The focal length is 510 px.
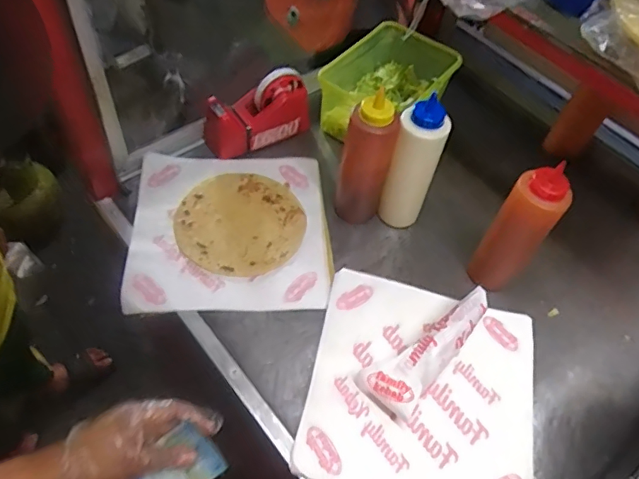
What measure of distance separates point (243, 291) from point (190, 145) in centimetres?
27.4

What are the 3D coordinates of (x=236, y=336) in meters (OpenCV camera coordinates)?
(-0.099, 0.115, 0.604)

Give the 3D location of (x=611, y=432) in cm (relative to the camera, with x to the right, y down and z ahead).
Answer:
(34.2, 22.6, 59.3)

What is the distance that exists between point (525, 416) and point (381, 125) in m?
0.373

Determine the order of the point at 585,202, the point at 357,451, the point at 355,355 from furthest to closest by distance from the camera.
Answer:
the point at 585,202
the point at 355,355
the point at 357,451

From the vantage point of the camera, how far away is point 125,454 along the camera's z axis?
485mm

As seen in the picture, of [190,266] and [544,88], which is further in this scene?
[544,88]

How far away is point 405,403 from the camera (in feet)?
1.799

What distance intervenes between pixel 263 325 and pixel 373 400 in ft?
0.516

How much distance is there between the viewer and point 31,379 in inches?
59.83

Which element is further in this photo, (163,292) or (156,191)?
(156,191)

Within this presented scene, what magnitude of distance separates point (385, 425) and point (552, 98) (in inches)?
28.12

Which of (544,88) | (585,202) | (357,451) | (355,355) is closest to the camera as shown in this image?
(357,451)

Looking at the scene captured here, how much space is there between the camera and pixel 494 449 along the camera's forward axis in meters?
0.552

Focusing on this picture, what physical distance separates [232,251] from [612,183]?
61.4cm

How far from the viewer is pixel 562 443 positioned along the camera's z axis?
570 mm

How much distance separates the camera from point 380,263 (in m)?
0.700

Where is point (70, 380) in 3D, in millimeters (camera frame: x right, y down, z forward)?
(-776, 440, 1582)

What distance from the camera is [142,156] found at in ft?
2.426

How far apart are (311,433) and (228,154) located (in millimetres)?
439

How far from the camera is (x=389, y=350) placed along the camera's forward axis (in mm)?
616

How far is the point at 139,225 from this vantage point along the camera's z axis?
2.287 ft
